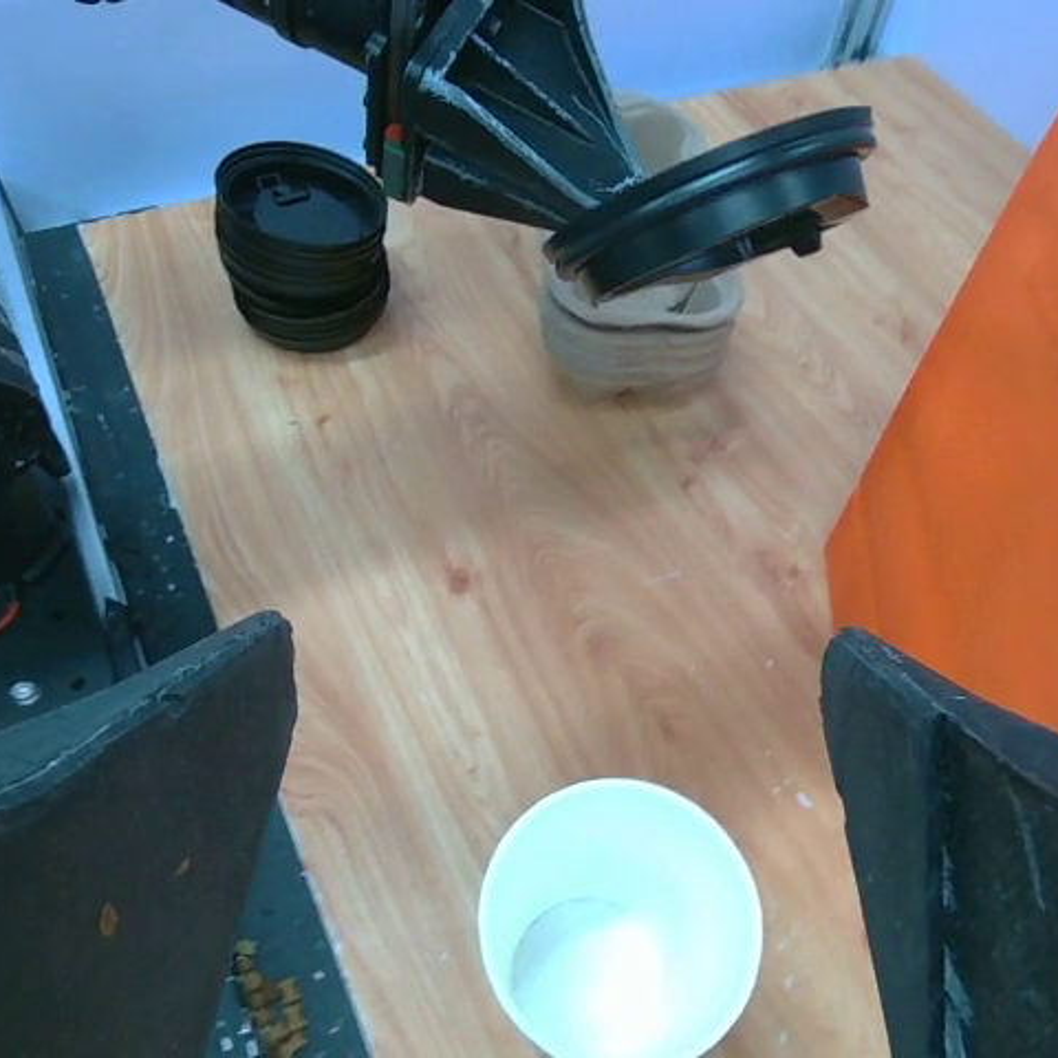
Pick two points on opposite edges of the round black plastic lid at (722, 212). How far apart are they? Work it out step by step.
True size ≈ 7.9 cm
Endpoints: (557, 268), (860, 167)
Apparent size = √((860 - 557)² + (268 - 167)²) = 319 px
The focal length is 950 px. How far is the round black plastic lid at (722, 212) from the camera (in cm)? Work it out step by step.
Distance = focal length · true size / apparent size = 950 · 7.9 / 319 = 23.5 cm
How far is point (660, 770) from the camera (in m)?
0.437
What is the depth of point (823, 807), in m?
0.435
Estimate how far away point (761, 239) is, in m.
0.243
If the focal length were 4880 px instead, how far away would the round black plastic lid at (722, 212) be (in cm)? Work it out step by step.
Distance = focal length · true size / apparent size = 4880 · 7.9 / 319 = 120.9 cm
